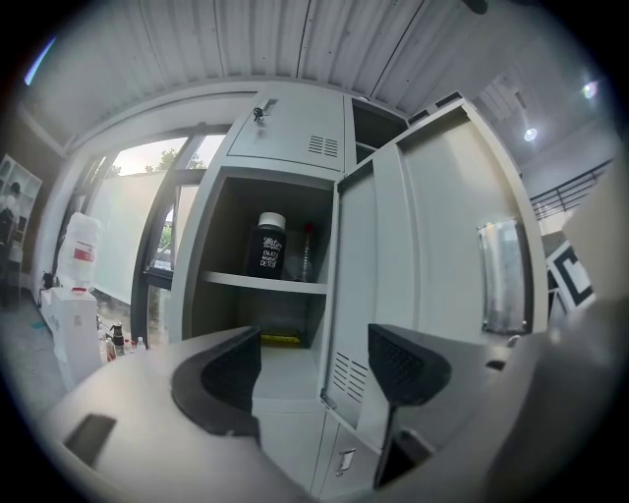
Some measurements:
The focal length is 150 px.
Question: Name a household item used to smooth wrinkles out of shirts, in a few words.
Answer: A clothes iron

Question: Work out which of the spot at pixel (316, 292) and the red-capped bottle at (308, 251) is closer to the camera.
Answer: The spot at pixel (316, 292).

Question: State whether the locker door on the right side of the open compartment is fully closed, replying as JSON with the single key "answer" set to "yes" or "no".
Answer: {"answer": "no"}

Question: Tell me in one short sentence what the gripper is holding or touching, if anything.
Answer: The gripper's jaws are open and it isn't holding anything.

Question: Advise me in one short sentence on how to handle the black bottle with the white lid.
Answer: Grip it firmly around the body and keep it upright in case it holds liquid.

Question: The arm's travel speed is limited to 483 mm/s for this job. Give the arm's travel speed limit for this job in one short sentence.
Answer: The arm's travel speed is limited to 483 mm/s.

